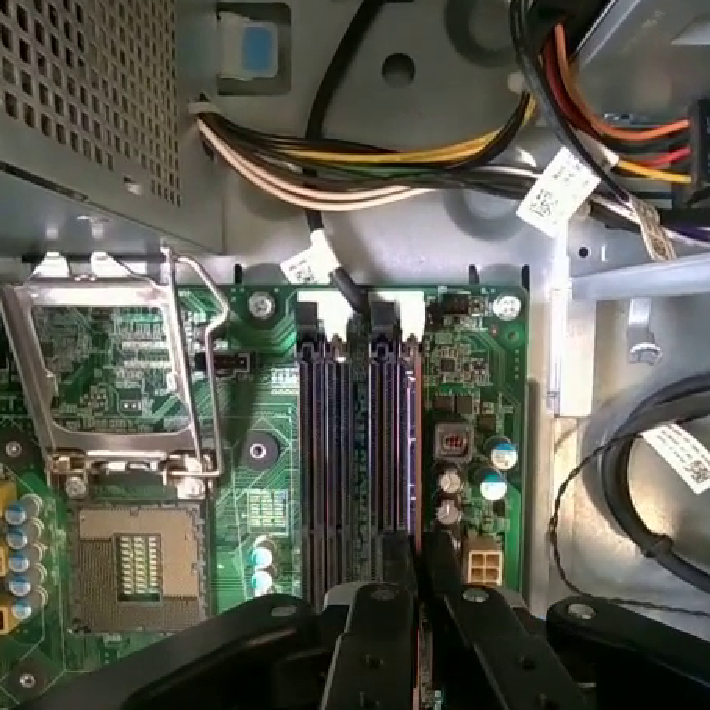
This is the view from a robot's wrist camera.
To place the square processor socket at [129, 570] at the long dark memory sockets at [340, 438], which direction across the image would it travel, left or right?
Right.
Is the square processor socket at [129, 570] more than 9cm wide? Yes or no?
No.
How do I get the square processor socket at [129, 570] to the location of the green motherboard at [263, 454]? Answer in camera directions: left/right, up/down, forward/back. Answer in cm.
Right 4cm; up 4cm; back 0cm.
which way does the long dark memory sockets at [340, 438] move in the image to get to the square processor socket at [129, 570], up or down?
Down.
